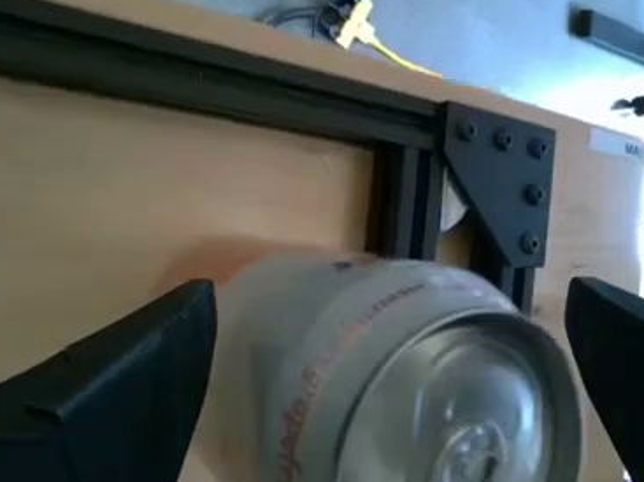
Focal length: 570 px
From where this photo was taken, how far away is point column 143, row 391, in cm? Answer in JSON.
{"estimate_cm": 7.9}
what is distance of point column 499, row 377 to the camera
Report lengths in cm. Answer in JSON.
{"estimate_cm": 11.7}
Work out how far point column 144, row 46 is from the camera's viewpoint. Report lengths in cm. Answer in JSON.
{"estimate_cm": 19.0}
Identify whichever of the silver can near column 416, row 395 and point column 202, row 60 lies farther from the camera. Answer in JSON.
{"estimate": "point column 202, row 60"}
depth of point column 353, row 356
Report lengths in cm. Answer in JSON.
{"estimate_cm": 10.9}
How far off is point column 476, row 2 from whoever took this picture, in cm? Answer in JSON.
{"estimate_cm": 122.9}
